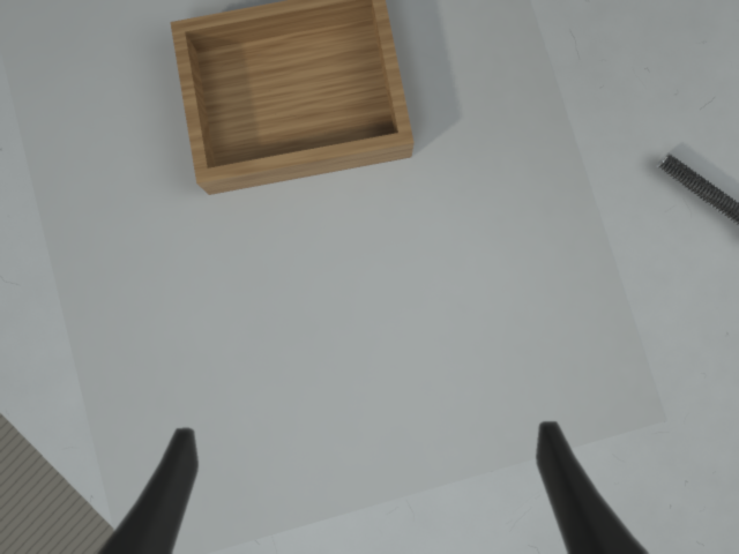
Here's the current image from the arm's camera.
Question: please estimate depth for the bolt at (x=700, y=187)
[meters] Leave out the unit.
Answer: 0.366

Question: Estimate depth: the tray at (x=290, y=91). [meters] Leave out the unit.
Answer: 0.382

Question: Estimate how far from the lens point (x=492, y=525) is. [meters] Leave out the unit.
Answer: 0.360

Question: What distance is point (x=188, y=526) from the camera at in meters? Leave out the unit.
Answer: 0.361

Question: Estimate depth: point (x=170, y=287). [meters] Leave out the unit.
Answer: 0.374

Question: The bolt at (x=700, y=187) is how far from the tray at (x=290, y=91) in meters? Leave out the unit.
Answer: 0.223

Question: Give me the range from the camera to point (x=5, y=229). [meters] Leave out the unit.
Answer: 0.379

